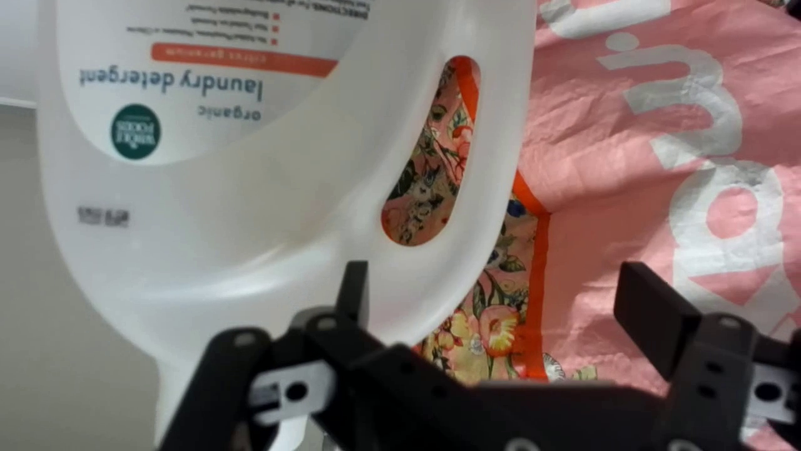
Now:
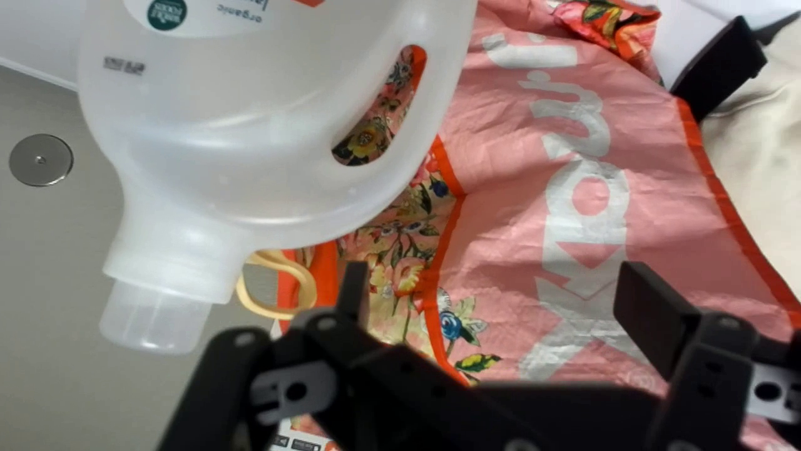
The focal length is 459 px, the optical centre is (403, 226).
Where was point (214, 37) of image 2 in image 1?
[206, 151]
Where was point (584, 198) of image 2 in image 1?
[722, 217]
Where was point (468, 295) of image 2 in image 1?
[586, 365]
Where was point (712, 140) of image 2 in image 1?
out of view
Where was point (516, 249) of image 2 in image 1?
hidden
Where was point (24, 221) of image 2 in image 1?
hidden
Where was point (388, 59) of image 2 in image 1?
[431, 88]
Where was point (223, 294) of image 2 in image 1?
[296, 438]
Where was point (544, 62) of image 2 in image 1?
[626, 20]
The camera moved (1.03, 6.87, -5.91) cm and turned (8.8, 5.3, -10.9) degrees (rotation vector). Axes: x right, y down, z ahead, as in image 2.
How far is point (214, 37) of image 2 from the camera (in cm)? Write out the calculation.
Match in image 1: (206, 151)
Lens distortion: small
Without the rotation = (206, 151) rotated by (-8.8, -5.3, 10.9) degrees = (170, 179)
Shift in y = 179 - 37 = 142 px
Pixels from centre = 179 - 226 = -47 px
Depth = (focal length * move down - pixels from centre * move ahead) / shift = (459 * 6.87 - (-47) * (-5.91)) / 142 = (3153.33 - 277.77) / 142 = 2875.56 / 142 = 20.3 cm
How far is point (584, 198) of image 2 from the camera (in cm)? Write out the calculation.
Match in image 1: (722, 217)
Lens distortion: small
Without the rotation = (722, 217) rotated by (-8.8, -5.3, 10.9) degrees = (658, 341)
Shift in y = 341 - 198 = 143 px
Pixels from centre = 341 - 226 = 115 px
Depth = (focal length * move down - pixels from centre * move ahead) / shift = (459 * 6.87 - 115 * (-5.91)) / 143 = (3153.33 - (-679.65)) / 143 = 3832.98 / 143 = 26.8 cm
